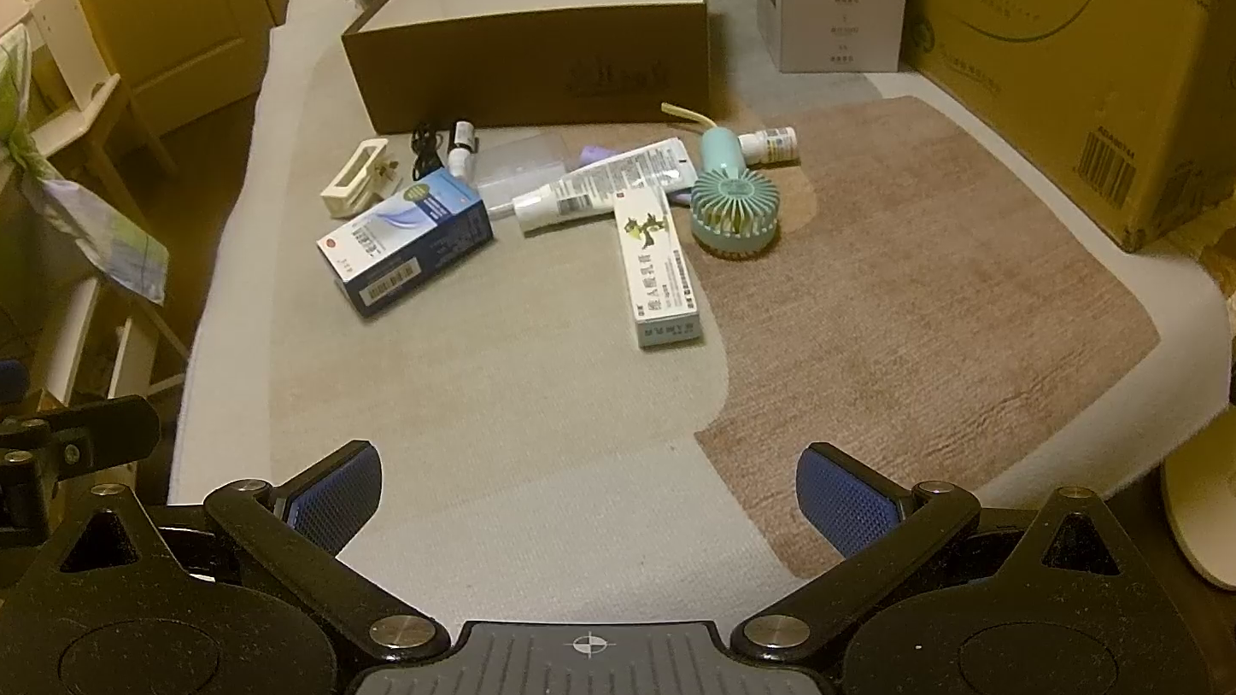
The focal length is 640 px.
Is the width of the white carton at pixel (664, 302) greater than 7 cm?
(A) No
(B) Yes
(A)
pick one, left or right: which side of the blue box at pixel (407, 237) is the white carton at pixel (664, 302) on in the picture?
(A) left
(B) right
(B)
